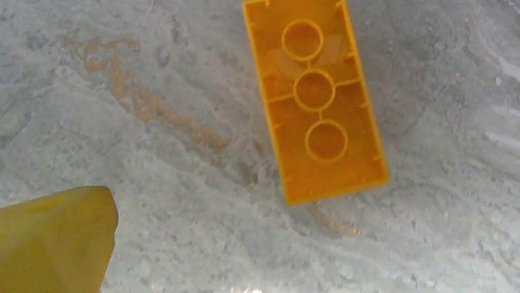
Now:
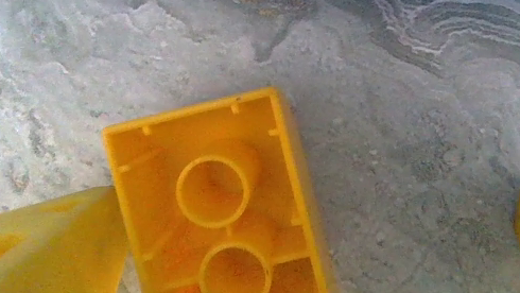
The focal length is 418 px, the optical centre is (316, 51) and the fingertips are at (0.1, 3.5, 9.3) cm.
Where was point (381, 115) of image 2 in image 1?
[395, 19]
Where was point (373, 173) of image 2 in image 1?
[390, 55]
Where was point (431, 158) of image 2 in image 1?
[426, 46]
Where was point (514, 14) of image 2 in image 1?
out of view
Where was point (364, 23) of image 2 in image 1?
out of view
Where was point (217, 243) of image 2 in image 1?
[302, 73]
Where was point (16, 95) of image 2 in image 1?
[164, 5]
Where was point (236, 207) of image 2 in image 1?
[314, 51]
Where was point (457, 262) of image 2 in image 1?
[444, 113]
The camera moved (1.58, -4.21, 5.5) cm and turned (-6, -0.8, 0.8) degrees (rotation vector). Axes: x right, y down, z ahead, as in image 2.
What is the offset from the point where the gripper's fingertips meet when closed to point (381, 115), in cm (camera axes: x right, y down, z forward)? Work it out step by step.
Match in image 1: (395, 19)
Lens distortion: small
Without the rotation = (395, 19) rotated by (6, 0.8, -0.8) degrees = (401, -27)
Shift in y = -27 - 115 = -142 px
Pixels from centre = -27 - 51 = -78 px
Depth = (focal length * move down - pixels from centre * move ahead) / shift = (418 * (-4.21) - (-78) * 5.5) / (-142) = (-1759.78 - (-429)) / (-142) = -1330.78 / (-142) = 9.4 cm
Right of the camera = (x - centre x) * depth / focal length = (381 - 316) * 9.4 / 418 = 1.5 cm
Down from the camera = (y - centre y) * depth / focal length = (115 - 51) * 9.4 / 418 = 1.4 cm
Offset = (right, down, depth) - fingertips = (1.5, 1.4, 9.4) - (0.1, 3.5, 9.3) = (1.4, -2.1, 0.1) cm
Would closing now pinch that exact spot? no
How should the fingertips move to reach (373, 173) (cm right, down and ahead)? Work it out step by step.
Match in image 1: (390, 55)
Lens distortion: small
Without the rotation = (390, 55) rotated by (6, 0.8, -0.8) degrees = (396, 10)
Shift in y = 10 - 173 = -163 px
Pixels from centre = 10 - 51 = -41 px
Depth = (focal length * move down - pixels from centre * move ahead) / shift = (418 * (-4.21) - (-41) * 5.5) / (-163) = (-1759.78 - (-225.5)) / (-163) = -1534.28 / (-163) = 9.4 cm
Right of the camera = (x - centre x) * depth / focal length = (373 - 316) * 9.4 / 418 = 1.3 cm
Down from the camera = (y - centre y) * depth / focal length = (173 - 51) * 9.4 / 418 = 2.7 cm
Offset = (right, down, depth) - fingertips = (1.3, 2.7, 9.4) - (0.1, 3.5, 9.3) = (1.2, -0.8, 0.1) cm
Would closing now pinch that exact spot? yes
